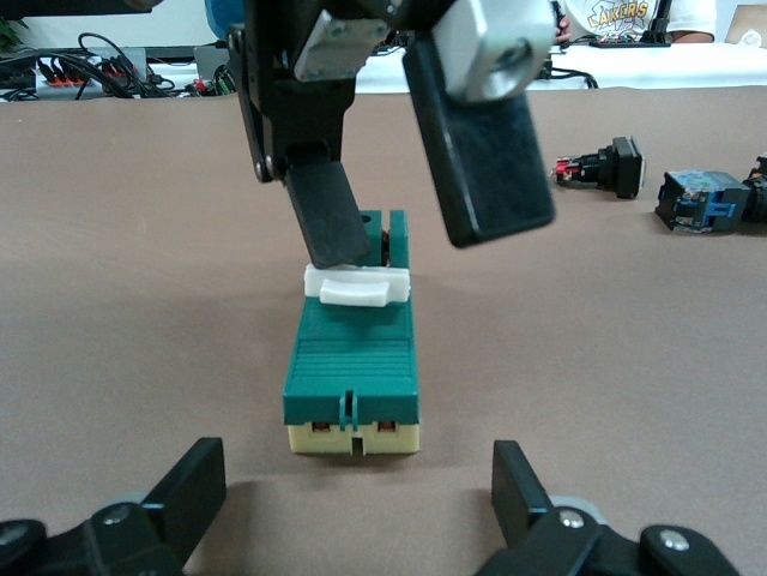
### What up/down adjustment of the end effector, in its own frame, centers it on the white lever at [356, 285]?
up by 0.065 m

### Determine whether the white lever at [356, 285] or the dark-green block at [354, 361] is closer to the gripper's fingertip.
dark-green block

